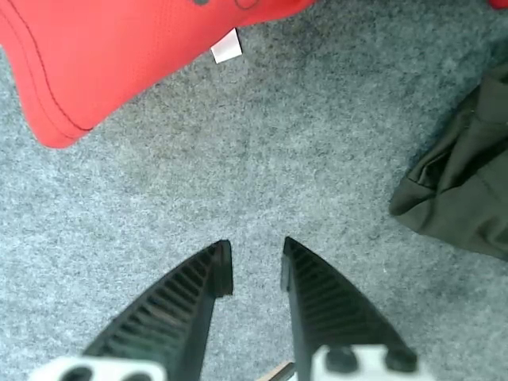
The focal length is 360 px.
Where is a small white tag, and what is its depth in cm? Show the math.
Location: (225, 46)
Endpoints: (211, 51), (239, 41)
Span in pixels = √((239 − 211)² + (51 − 41)²) = 30 px
Physical span ≈ 1.5 cm
Depth = focal length × physical span / span in pixels = 360 × 1.5 / 30 = 18.0 cm
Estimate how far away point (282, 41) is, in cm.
17.9
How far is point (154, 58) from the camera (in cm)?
13.2
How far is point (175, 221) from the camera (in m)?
0.215
